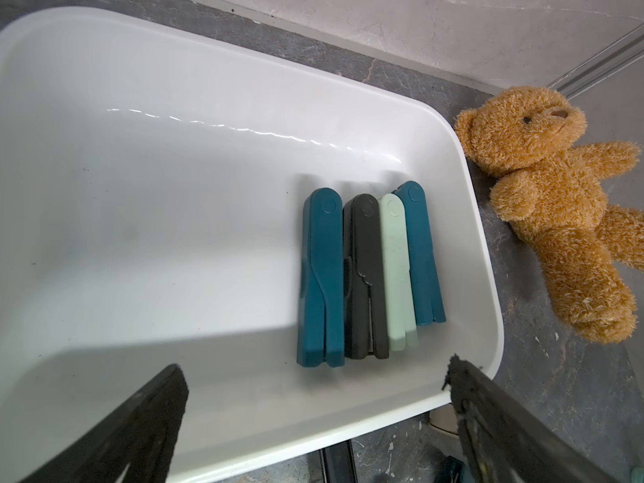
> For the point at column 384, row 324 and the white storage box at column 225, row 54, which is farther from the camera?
The point at column 384, row 324 lies farther out.
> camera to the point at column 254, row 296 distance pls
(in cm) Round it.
I'd estimate 22 cm.
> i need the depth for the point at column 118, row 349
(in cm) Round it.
18 cm.
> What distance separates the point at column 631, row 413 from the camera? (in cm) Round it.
It's roughly 41 cm from the lens.
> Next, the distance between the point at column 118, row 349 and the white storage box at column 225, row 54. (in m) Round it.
About 0.20 m apart.
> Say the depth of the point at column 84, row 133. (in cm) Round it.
I'd say 20 cm.
